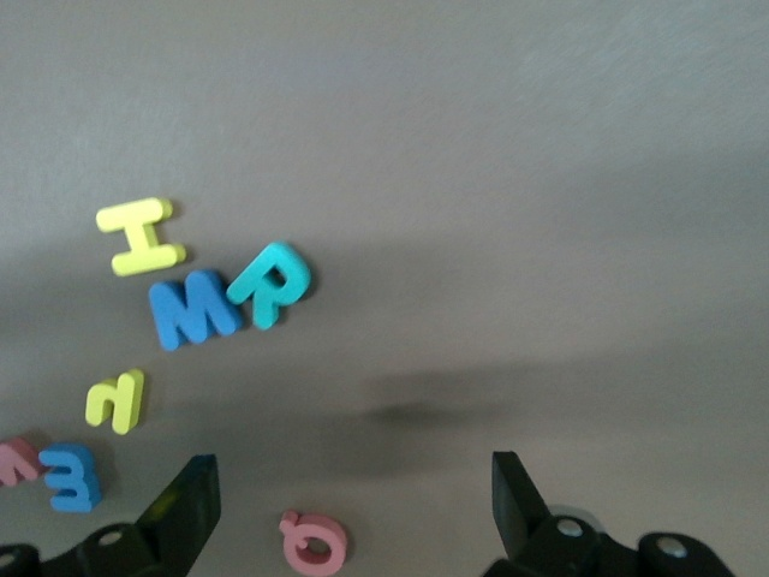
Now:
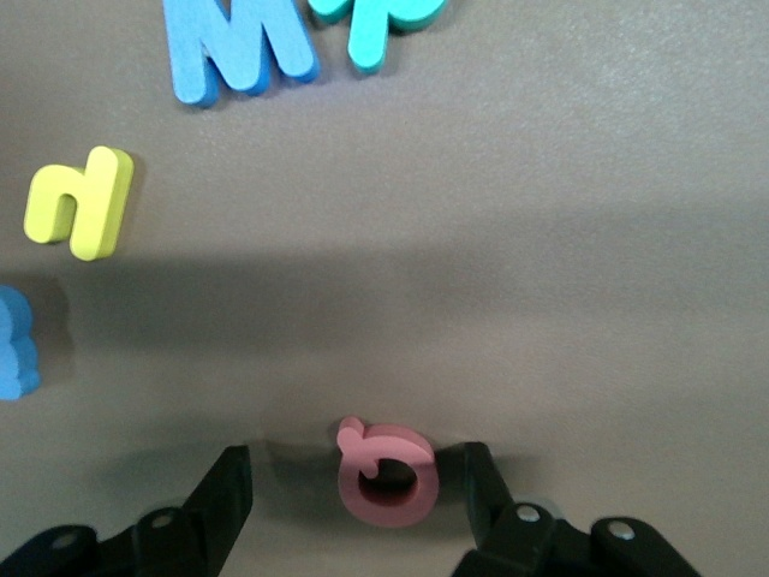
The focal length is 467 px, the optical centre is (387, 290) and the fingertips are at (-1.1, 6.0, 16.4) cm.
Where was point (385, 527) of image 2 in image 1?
[315, 574]
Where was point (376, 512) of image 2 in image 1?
[308, 567]
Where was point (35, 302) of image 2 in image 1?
[95, 454]
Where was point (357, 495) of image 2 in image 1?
[295, 558]
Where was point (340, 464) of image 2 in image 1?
[283, 542]
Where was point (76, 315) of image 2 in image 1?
[119, 459]
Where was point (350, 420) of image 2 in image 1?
[288, 512]
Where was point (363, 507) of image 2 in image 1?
[300, 564]
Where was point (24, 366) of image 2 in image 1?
[92, 491]
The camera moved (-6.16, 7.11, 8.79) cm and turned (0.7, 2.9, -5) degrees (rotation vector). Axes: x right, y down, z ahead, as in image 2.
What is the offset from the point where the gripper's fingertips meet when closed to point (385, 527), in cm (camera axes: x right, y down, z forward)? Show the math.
Match in image 1: (315, 574)
Lens distortion: small
Corrected for the turn = (315, 574) rotated by (-0.7, -2.9, 5) degrees = (265, 576)
Parallax in x = 265 - 385 = -120 px
Pixels from centre = 265 - 387 = -122 px
Depth = (focal length * move right - pixels from centre * move ahead) / parallax = (467 * (-6.16) - (-122) * 8.79) / (-120) = (-2876.72 - (-1072.38)) / (-120) = -1804.34 / (-120) = 15.0 cm
Right of the camera = (x - centre x) * depth / focal length = (385 - 387) * 15.0 / 467 = -0.1 cm
Down from the camera = (y - centre y) * depth / focal length = (527 - 290) * 15.0 / 467 = 7.6 cm
From the fingertips = (right, down, depth) - fingertips = (-0.1, 7.6, 15.0) - (-1.1, 6.0, 16.4) = (1.0, 1.6, -1.4) cm
Between the fingers? maybe
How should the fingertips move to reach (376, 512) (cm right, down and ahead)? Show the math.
Match in image 1: (308, 567)
Lens distortion: small
Corrected for the turn = (308, 567) rotated by (-0.7, -2.9, 5) degrees = (258, 569)
Parallax in x = 258 - 376 = -118 px
Pixels from centre = 258 - 387 = -129 px
Depth = (focal length * move right - pixels from centre * move ahead) / parallax = (467 * (-6.16) - (-129) * 8.79) / (-118) = (-2876.72 - (-1133.91)) / (-118) = -1742.81 / (-118) = 14.8 cm
Right of the camera = (x - centre x) * depth / focal length = (376 - 387) * 14.8 / 467 = -0.3 cm
Down from the camera = (y - centre y) * depth / focal length = (512 - 290) * 14.8 / 467 = 7.0 cm
From the fingertips = (right, down, depth) - fingertips = (-0.3, 7.0, 14.8) - (-1.1, 6.0, 16.4) = (0.8, 1.0, -1.6) cm
Between the fingers? yes
